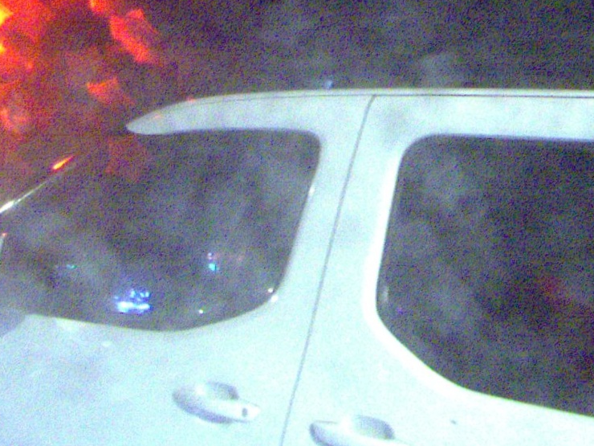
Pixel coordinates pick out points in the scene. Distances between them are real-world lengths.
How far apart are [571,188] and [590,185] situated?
4cm

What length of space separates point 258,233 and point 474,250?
2.17ft

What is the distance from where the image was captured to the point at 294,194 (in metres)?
1.90

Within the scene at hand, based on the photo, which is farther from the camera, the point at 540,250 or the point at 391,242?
the point at 391,242

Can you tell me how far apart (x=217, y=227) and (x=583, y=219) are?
0.88 m

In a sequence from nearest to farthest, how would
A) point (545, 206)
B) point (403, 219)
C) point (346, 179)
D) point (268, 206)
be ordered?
point (545, 206)
point (403, 219)
point (346, 179)
point (268, 206)

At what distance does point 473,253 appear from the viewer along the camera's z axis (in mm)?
1610

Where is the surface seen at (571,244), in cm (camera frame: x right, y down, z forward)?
(53, 4, 152)

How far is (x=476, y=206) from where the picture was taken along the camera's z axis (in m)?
1.66

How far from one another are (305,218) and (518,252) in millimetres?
627

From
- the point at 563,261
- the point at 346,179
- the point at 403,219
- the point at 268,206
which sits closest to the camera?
the point at 563,261

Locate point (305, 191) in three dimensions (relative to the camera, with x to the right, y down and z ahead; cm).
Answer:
(2, -7, 191)

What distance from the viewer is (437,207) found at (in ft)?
5.58

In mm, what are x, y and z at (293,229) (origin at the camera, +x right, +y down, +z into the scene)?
(-6, 15, 2099)

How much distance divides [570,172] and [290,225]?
0.78 metres

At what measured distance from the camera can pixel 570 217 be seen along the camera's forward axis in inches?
60.5

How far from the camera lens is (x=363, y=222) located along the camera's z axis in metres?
1.78

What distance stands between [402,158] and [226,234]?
0.55 m

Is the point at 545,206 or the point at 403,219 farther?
the point at 403,219

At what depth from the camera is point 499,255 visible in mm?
1596

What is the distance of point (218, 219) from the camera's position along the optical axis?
6.48 ft

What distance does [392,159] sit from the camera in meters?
1.73

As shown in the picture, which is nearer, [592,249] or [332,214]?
[592,249]
